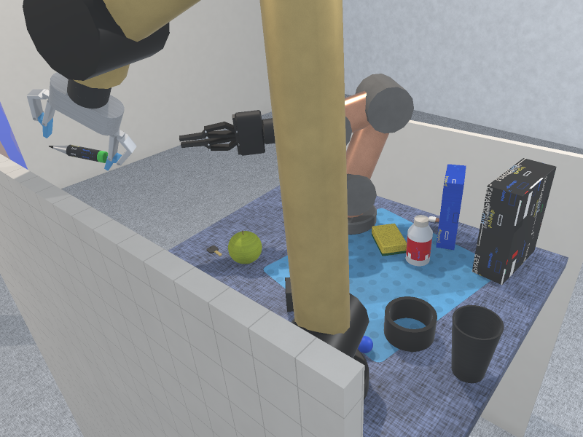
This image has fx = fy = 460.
In terms of distance to the camera, between the box at (450,206) and the marker at (82,152) the larger belongs to the box.
The segment joining the spot at (492,139) and the box at (450,206) has a length of 13.4 inches.
Out of the spot at (492,139) and the spot at (426,205), closest to the camera is the spot at (492,139).
